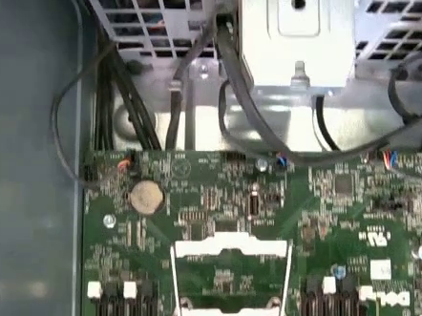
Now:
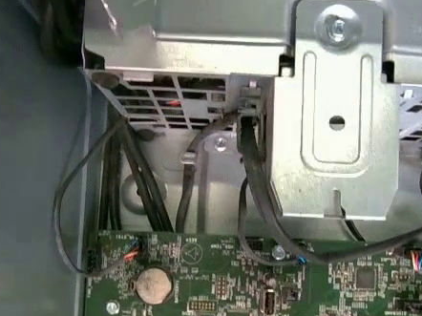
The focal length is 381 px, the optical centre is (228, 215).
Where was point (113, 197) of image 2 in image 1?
[106, 125]
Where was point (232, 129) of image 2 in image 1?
[213, 54]
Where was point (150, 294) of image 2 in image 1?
[143, 205]
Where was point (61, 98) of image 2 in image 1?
[55, 17]
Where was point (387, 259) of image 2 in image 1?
[362, 166]
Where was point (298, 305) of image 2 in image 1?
[282, 212]
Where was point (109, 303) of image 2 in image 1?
[106, 216]
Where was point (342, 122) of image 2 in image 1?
[303, 3]
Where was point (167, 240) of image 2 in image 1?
[157, 157]
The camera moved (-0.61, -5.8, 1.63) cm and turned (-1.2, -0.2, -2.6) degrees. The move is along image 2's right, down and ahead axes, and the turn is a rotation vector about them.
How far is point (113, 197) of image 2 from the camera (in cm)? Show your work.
In image 1: (106, 125)
Lens distortion: small
With the camera's turn undone = (106, 125) rotated by (1.2, 0.2, 2.6) degrees = (111, 111)
Disparity in y = 111 - 197 = -86 px
Pixels from centre = 111 - 215 = -104 px
Depth = (focal length * move down - pixels from centre * move ahead) / disparity = (381 * (-5.8) - (-104) * 1.63) / (-86) = (-2209.8 - (-169.52)) / (-86) = -2040.28 / (-86) = 23.7 cm
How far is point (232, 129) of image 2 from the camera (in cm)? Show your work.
In image 1: (213, 54)
Lens distortion: small
With the camera's turn undone = (213, 54) rotated by (1.2, 0.2, 2.6) degrees = (222, 44)
Disparity in y = 44 - 129 = -85 px
Pixels from centre = 44 - 215 = -171 px
Depth = (focal length * move down - pixels from centre * move ahead) / disparity = (381 * (-5.8) - (-171) * 1.63) / (-85) = (-2209.8 - (-278.73)) / (-85) = -1931.07 / (-85) = 22.7 cm
